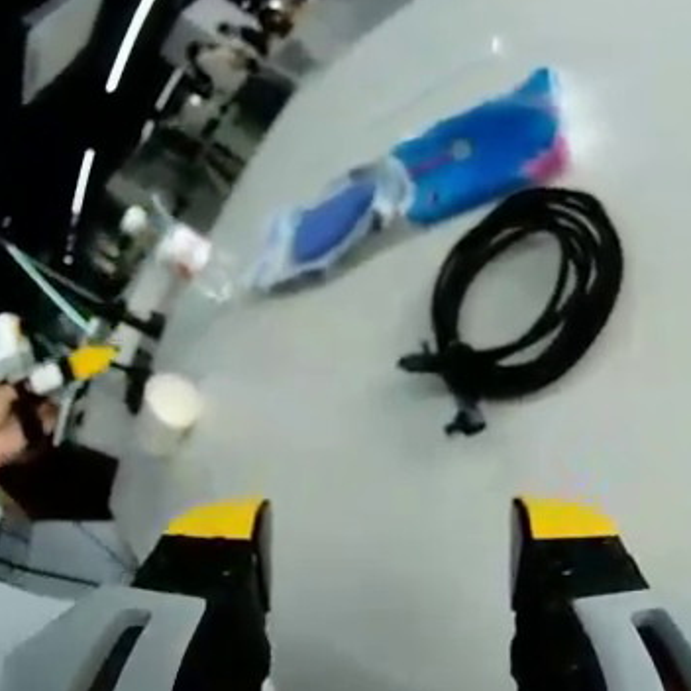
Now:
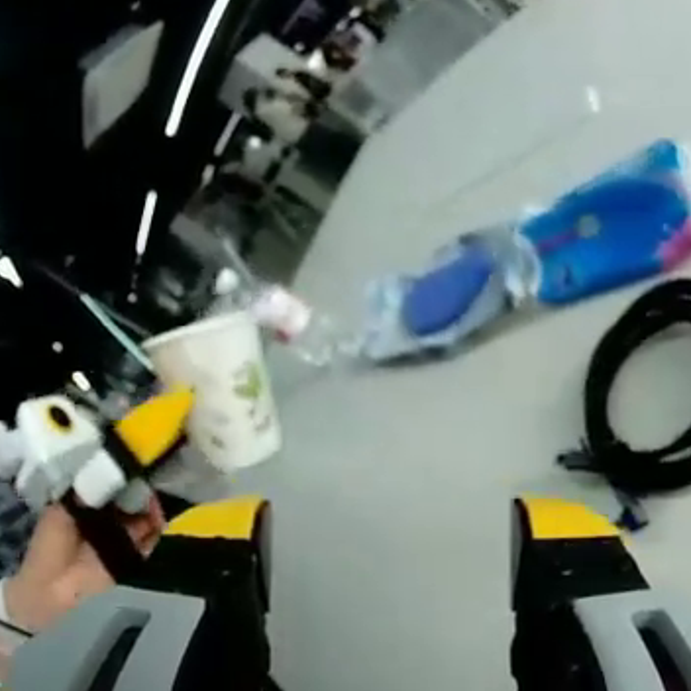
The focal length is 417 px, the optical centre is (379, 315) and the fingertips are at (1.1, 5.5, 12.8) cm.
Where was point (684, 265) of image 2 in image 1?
[547, 179]
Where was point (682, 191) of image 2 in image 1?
[551, 111]
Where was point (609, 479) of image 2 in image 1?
[447, 381]
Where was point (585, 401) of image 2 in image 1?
[433, 307]
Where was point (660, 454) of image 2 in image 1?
[501, 354]
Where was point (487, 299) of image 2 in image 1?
[363, 223]
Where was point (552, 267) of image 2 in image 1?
[423, 189]
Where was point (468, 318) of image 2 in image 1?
[345, 242]
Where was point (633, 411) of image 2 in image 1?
[479, 315]
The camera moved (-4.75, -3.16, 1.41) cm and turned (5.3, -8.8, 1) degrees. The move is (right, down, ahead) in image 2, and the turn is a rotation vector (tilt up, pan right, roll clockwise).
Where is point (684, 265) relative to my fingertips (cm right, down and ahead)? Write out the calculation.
Match in image 1: (547, 179)
Lens distortion: too large to triangulate
Estimated depth ≈ 19.5 cm
Right of the camera ≈ 17.8 cm
Down from the camera ≈ -2.9 cm
From the fingertips = (right, down, depth) − fingertips = (17.8, -2.9, 19.5) − (1.1, 5.5, 12.8) = (16.7, -8.4, 6.7) cm
Is that point where the fingertips would close? no
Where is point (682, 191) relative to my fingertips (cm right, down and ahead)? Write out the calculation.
Match in image 1: (551, 111)
Lens distortion: too large to triangulate
Estimated depth ≈ 19.4 cm
Right of the camera ≈ 18.2 cm
Down from the camera ≈ -7.5 cm
From the fingertips = (right, down, depth) − fingertips = (18.2, -7.5, 19.4) − (1.1, 5.5, 12.8) = (17.1, -13.0, 6.6) cm
Is that point where the fingertips would close? no
